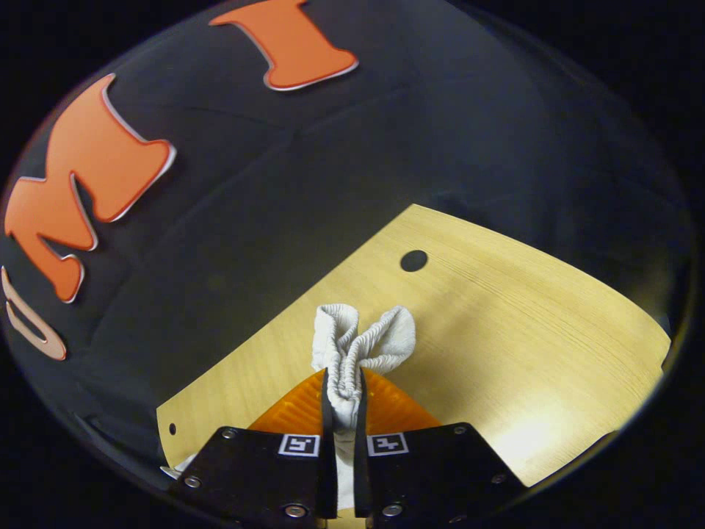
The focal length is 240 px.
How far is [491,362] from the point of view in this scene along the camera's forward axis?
218 mm

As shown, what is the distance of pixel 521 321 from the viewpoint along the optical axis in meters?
0.232

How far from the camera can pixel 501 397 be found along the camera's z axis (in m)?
0.181

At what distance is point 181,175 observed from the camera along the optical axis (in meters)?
0.244

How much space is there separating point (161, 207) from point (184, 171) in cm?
6.4

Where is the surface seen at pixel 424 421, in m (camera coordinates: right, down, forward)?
(0.031, 0.069, 0.074)

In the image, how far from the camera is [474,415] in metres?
0.181

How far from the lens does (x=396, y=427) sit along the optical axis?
70mm

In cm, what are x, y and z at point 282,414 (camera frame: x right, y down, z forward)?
(-2.8, 6.8, 7.7)

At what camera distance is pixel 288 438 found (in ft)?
0.186

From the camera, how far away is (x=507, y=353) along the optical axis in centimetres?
21.6
